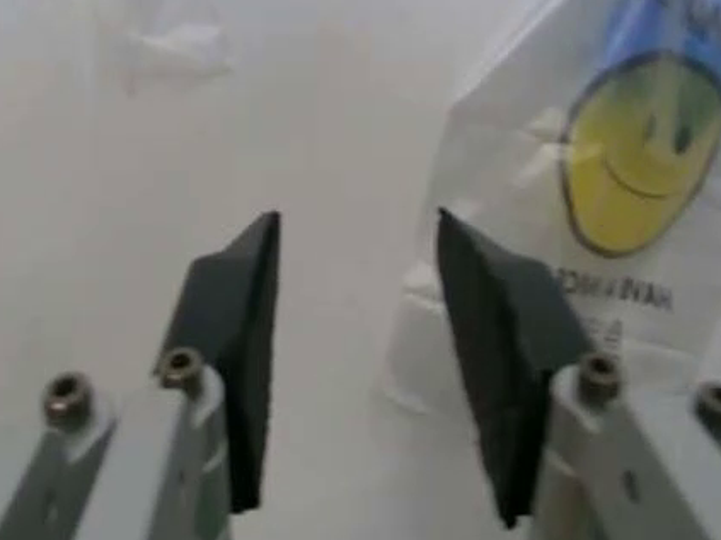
For this image, determine the depth of the spot at pixel (121, 295). Measure in centimetres. No need to be exact.
Answer:
approximately 33 cm
is the camera less than 80 cm away from the spot at pixel (418, 326)
Yes or no?
Answer:
yes
How far is the spot at pixel (525, 126) from me, looking through this camera? Measure in centimetres. No need to be exact.
Answer:
approximately 38 cm
What depth would a depth sensor at the camera report for the spot at pixel (299, 472)? Measure in centimetres. No need to be exact.
Answer:
approximately 42 cm
Measure the straight-line distance from the spot at pixel (299, 472) to the spot at pixel (121, 295). Measure in centimetres. No need to be exact.
Answer:
approximately 17 cm
Guess how far the spot at pixel (658, 89) is from the lens. Measure in centimetres. No need to be exact.
Answer:
approximately 39 cm
